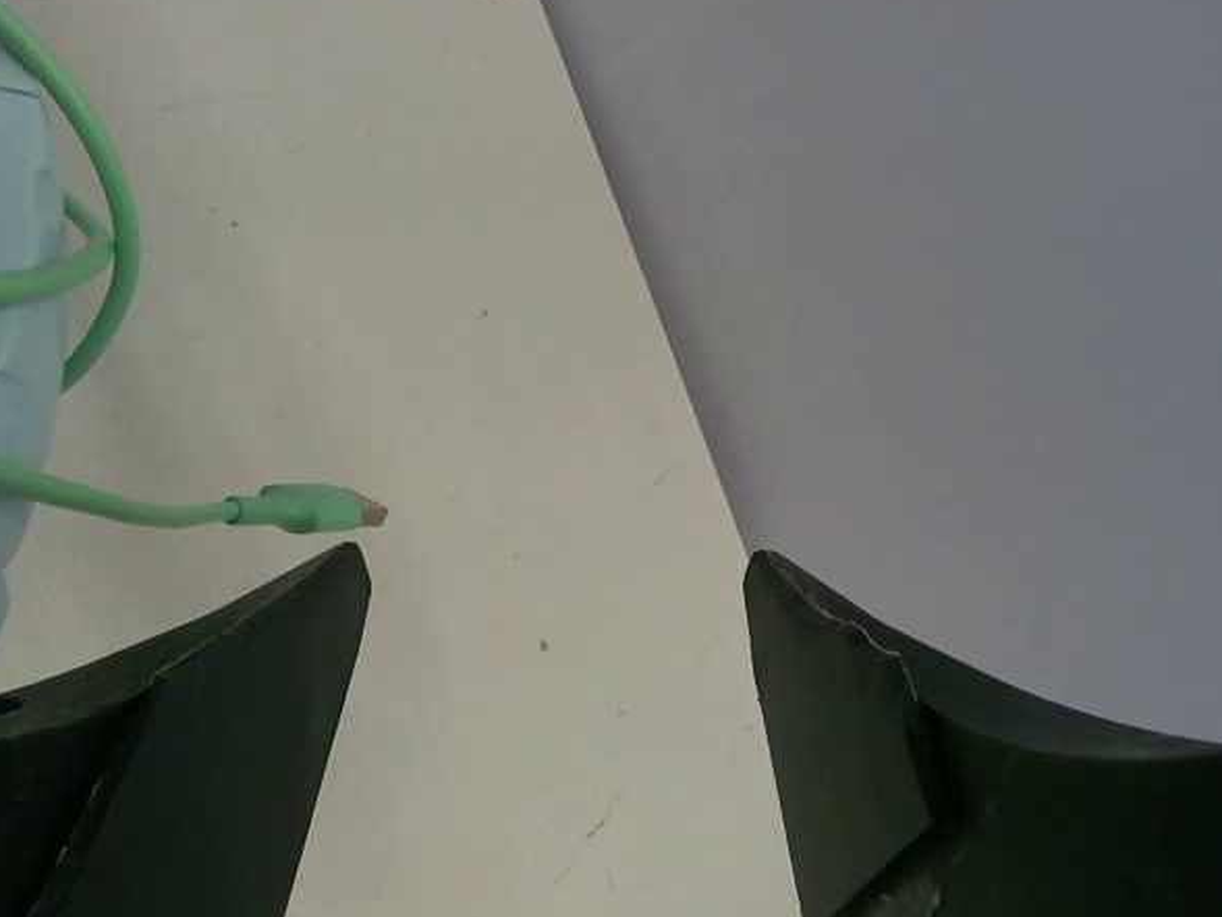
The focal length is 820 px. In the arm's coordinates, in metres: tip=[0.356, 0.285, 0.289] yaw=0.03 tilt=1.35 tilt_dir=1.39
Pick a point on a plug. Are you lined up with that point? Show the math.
Plug: at (310, 511)
Going straight down, the gripper lands at: (128, 695)
Offset right in the image: about -0.033 m (measured parallel to the ground, though from here the point appears right of the landing spot)
Offset up in the image: about 0.012 m
Image right, in the arm's axes = (cos(yaw), sin(yaw)) = (cos(0.03), sin(0.03)) = (1.000, 0.030)
Image up, in the arm's axes = (-sin(yaw), cos(yaw)) = (-0.030, 1.000)
Move = offset right * image right + offset up * image up = -0.033 * (1.000, 0.030) + 0.012 * (-0.030, 1.000) = (-0.033, 0.011) m
Goal = tip + move = (0.356, 0.285) + (-0.033, 0.011) = (0.323, 0.296) m
Length of the move = sqrt((-0.033)^2 + 0.011^2) = 0.035 m
Lined up (within 0.02 m)? 0.035 >= 0.02, so no
